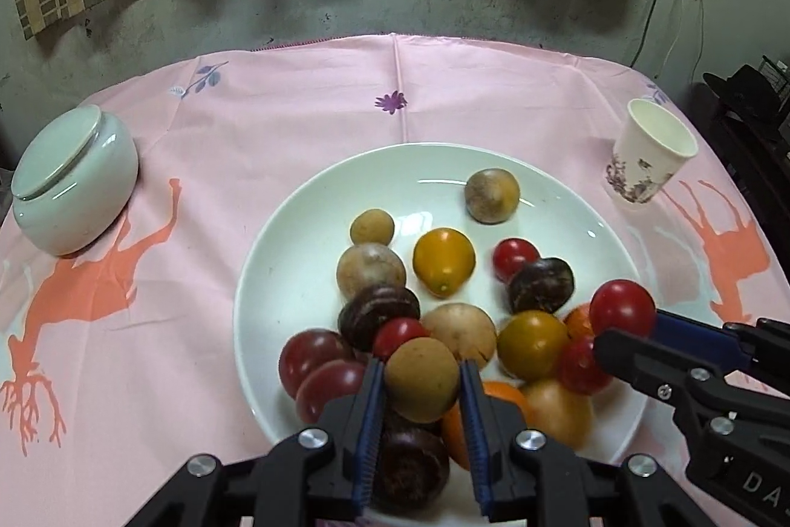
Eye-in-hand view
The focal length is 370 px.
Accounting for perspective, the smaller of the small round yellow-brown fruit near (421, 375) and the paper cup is the small round yellow-brown fruit.
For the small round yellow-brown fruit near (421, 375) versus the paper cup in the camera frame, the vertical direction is down.
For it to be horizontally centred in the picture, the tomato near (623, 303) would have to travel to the left.
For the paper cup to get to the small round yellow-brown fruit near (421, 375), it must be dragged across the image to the left.
